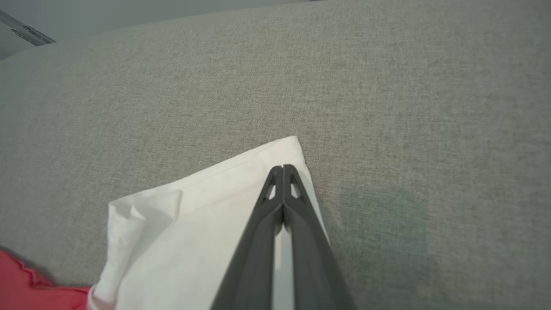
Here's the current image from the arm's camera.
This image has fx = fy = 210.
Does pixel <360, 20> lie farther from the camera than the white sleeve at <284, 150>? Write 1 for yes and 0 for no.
1

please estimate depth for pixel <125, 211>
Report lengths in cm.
11.5 centimeters

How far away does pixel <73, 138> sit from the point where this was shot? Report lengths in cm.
18.8 centimeters

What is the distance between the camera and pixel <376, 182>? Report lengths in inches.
4.3 inches

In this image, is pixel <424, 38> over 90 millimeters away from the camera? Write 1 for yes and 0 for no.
1

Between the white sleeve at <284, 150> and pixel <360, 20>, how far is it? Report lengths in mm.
112 millimeters

